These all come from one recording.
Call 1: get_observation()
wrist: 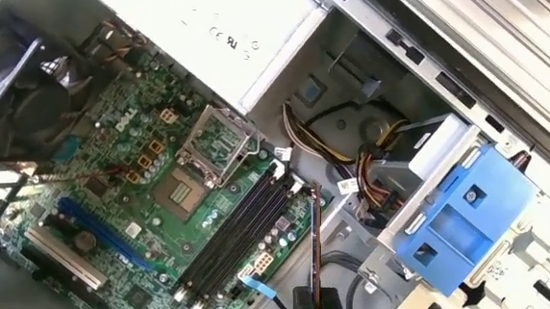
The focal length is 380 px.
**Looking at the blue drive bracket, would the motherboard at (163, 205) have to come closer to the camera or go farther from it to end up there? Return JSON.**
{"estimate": "closer"}

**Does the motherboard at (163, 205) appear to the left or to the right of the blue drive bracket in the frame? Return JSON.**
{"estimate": "left"}

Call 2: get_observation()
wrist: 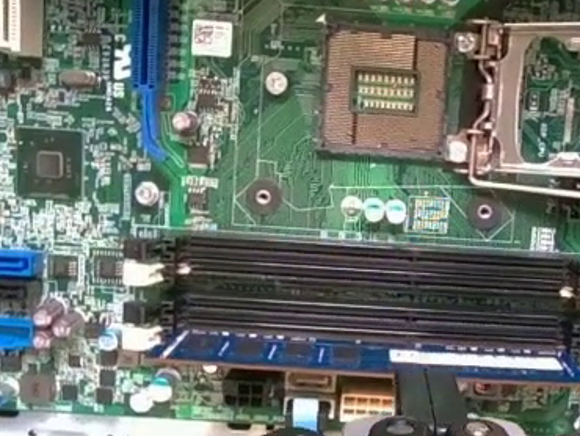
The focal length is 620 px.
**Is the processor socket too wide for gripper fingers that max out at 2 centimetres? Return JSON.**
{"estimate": true}

